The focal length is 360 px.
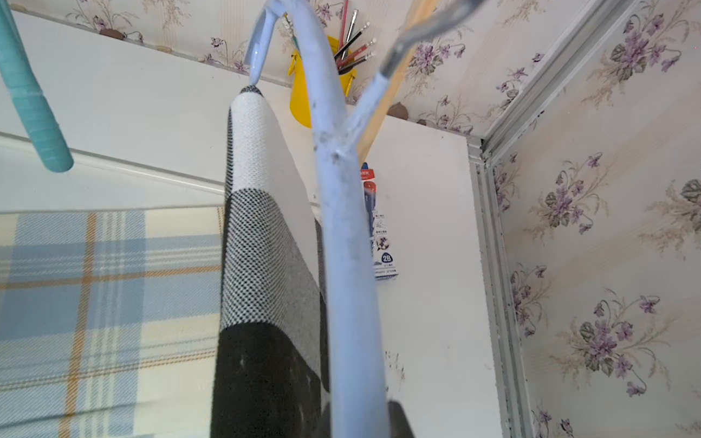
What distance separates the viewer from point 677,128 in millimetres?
444

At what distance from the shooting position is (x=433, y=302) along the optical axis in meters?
0.558

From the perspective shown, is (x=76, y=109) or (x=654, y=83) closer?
(x=654, y=83)

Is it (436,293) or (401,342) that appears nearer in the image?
(401,342)

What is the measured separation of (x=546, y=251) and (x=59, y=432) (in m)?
0.678

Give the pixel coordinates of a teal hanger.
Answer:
[5, 40]

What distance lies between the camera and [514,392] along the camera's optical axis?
55.3 cm

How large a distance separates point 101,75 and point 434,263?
60.0 cm

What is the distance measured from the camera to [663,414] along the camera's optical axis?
406mm

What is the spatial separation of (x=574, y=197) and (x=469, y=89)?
10.58 inches

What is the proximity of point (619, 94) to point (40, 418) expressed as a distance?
2.620ft

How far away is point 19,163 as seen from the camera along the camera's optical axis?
0.482 meters

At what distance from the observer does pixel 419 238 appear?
0.604 metres

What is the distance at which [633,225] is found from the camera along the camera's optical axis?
1.574 feet

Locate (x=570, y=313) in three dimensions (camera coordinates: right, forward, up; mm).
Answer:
(333, 546, -132)

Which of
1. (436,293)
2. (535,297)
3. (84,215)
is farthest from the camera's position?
(535,297)

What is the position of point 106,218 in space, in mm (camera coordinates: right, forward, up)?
(-308, 467, 1)

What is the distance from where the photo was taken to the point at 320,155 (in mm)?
93

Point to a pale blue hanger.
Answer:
[350, 283]
